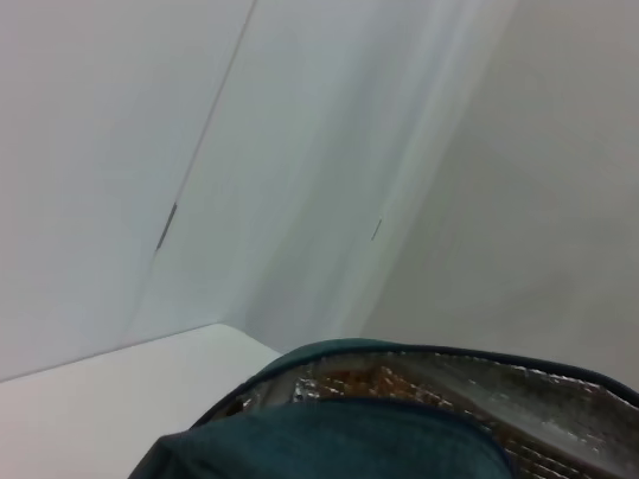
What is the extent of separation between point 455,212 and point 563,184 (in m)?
0.252

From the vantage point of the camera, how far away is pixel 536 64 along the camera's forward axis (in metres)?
1.689

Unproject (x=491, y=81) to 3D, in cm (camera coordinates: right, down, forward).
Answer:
(40.2, -37.1, 171.2)

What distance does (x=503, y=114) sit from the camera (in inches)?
67.41

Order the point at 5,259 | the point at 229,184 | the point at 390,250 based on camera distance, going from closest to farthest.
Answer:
the point at 5,259 < the point at 229,184 < the point at 390,250

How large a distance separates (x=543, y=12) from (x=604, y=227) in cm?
51.1

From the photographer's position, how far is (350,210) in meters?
1.141

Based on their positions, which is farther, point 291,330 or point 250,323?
point 291,330

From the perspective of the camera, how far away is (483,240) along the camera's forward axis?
174.0cm

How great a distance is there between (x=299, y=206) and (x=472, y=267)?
0.928 m

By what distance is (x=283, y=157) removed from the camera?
795 millimetres

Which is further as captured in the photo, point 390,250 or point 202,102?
point 390,250

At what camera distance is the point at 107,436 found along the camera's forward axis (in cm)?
51.7

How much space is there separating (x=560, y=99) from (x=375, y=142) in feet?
2.535

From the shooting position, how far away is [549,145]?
1695 mm

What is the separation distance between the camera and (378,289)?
67.97 inches

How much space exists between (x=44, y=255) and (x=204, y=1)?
0.699 feet

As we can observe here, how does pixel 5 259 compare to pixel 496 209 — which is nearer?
pixel 5 259

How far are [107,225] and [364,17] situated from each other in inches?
16.59

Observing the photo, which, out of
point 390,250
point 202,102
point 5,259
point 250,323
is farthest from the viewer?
point 390,250

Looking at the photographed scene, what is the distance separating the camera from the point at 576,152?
66.33 inches

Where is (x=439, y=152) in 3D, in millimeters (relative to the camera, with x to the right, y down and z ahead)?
(271, -197, 1642)

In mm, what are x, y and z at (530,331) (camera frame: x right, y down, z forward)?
(502, 220, 1728)
